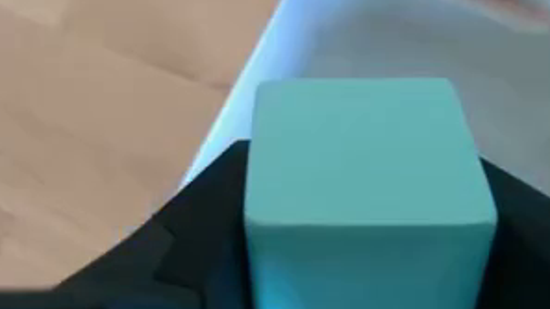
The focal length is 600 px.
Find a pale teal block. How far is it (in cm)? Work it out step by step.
Pixel: (369, 206)
Edges: (249, 248), (487, 248)
Size in the image = 487 - 249 = 238 px
True size ≈ 3.0 cm
Distance = focal length * true size / size in the image = 600 * 3.0 / 238 = 7.6 cm
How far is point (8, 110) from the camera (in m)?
0.297
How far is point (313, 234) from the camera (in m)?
0.076
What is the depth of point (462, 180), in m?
0.080
